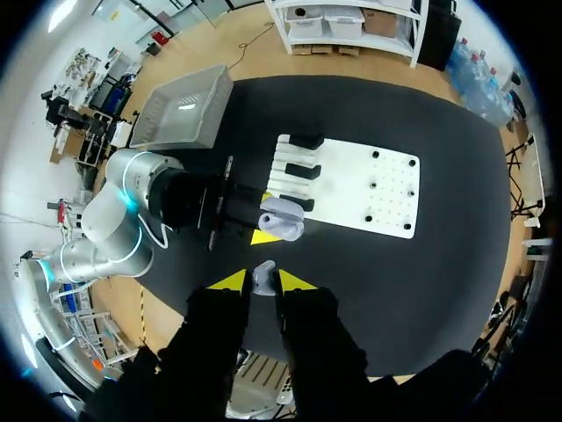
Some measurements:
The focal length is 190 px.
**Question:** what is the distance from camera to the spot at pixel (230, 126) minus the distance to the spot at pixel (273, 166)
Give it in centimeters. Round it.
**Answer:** 6 cm

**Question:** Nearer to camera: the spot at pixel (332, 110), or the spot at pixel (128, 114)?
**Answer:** the spot at pixel (332, 110)

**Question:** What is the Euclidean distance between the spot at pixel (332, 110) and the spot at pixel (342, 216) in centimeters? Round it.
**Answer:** 22 cm

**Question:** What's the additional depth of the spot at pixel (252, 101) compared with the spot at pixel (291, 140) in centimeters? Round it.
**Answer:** 8 cm

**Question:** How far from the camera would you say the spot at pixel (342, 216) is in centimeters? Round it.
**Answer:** 31 cm

